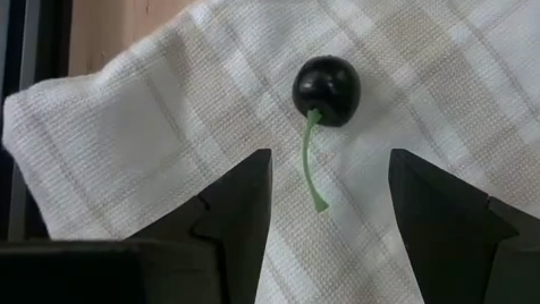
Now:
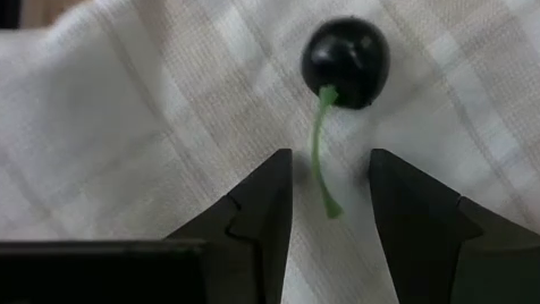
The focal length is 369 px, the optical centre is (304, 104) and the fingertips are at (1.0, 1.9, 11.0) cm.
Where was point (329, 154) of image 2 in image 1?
[316, 163]
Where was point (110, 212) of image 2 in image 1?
[147, 213]
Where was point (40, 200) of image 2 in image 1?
[95, 205]
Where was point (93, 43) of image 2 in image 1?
[132, 83]
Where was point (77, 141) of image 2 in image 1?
[123, 159]
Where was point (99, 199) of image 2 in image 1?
[138, 203]
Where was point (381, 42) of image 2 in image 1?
[352, 75]
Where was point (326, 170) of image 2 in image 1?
[314, 176]
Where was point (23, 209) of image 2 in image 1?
[82, 213]
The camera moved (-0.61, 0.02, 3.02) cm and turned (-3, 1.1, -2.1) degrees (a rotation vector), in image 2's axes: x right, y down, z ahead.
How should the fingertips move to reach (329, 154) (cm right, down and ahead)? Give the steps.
In image 1: (316, 163)
Lens distortion: small
Corrected for the turn = (316, 163) rotated by (3, -1.1, 2.1) degrees = (307, 144)
Parallax in x = 307 − 329 = -22 px
Pixels from centre = 307 − 304 = 3 px
Depth = (focal length × move right − pixels from centre × move ahead) / parallax = (369 × (-0.61) − 3 × 3.02) / (-22) = (-225.09 − 9.06) / (-22) = -234.15 / (-22) = 10.6 cm
Right of the camera = (x − centre x) × depth / focal length = (329 − 304) × 10.6 / 369 = 0.7 cm
Down from the camera = (y − centre y) × depth / focal length = (154 − 104) × 10.6 / 369 = 1.4 cm
From the fingertips = (right, down, depth) − fingertips = (0.7, 1.4, 10.6) − (1.0, 1.9, 11.0) = (-0.3, -0.5, -0.4) cm
Between the fingers? yes
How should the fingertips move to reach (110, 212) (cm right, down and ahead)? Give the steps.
In image 1: (147, 213)
Lens distortion: small
Corrected for the turn = (147, 213) rotated by (3, -1.1, 2.1) degrees = (137, 187)
Parallax in x = 137 − 110 = 27 px
Pixels from centre = 137 − 304 = -167 px
Depth = (focal length × move right − pixels from centre × move ahead) / parallax = (369 × (-0.61) − (-167) × 3.02) / 27 = (-225.09 − (-504.34)) / 27 = 279.25 / 27 = 10.3 cm
Right of the camera = (x − centre x) × depth / focal length = (110 − 304) × 10.3 / 369 = -5.4 cm
Down from the camera = (y − centre y) × depth / focal length = (212 − 104) × 10.3 / 369 = 3.0 cm
From the fingertips = (right, down, depth) − fingertips = (-5.4, 3.0, 10.3) − (1.0, 1.9, 11.0) = (-6.4, 1.1, -0.7) cm
Between the fingers? no
